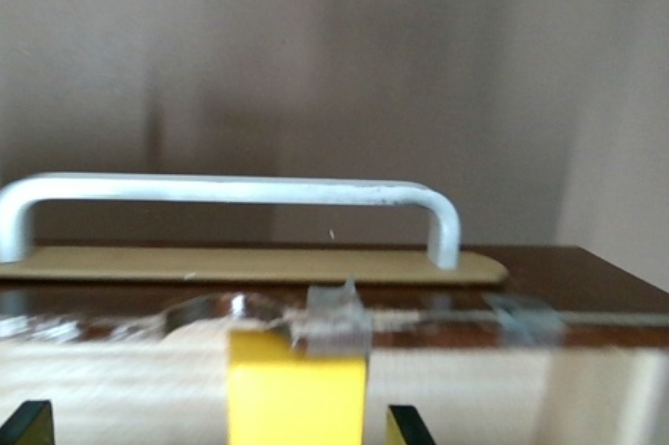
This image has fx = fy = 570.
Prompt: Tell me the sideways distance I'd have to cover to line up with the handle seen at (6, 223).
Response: 7.9 cm left

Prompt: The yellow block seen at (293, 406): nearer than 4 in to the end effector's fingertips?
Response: yes

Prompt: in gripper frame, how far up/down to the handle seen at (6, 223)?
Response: 5.1 cm up

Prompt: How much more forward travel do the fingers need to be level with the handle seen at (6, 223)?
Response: around 4.2 cm

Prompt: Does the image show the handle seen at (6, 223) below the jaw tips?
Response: no

